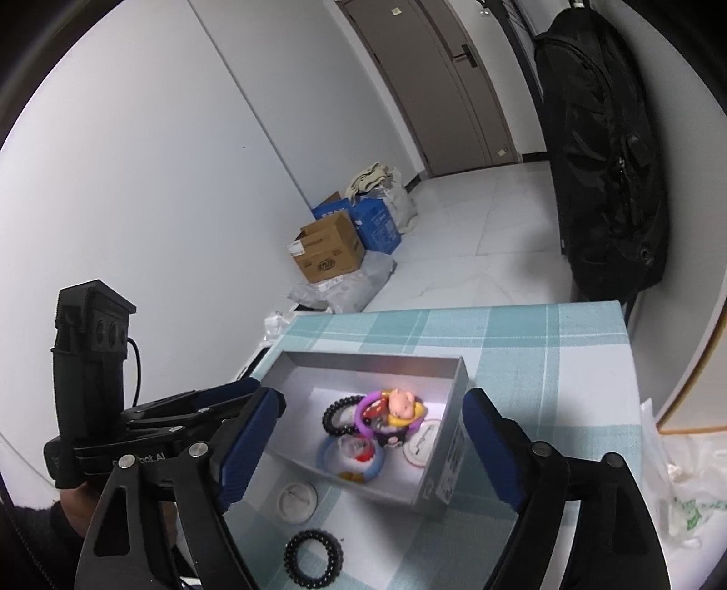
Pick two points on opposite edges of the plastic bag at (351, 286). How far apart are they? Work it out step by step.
Physical span ≈ 41.5 cm
Endpoints: (310, 307), (394, 266)
Span in the image = sqrt((394 - 310)^2 + (307 - 266)^2) = 93 px
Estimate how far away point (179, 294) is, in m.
0.845
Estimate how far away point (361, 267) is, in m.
1.177
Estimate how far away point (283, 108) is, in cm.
112.8
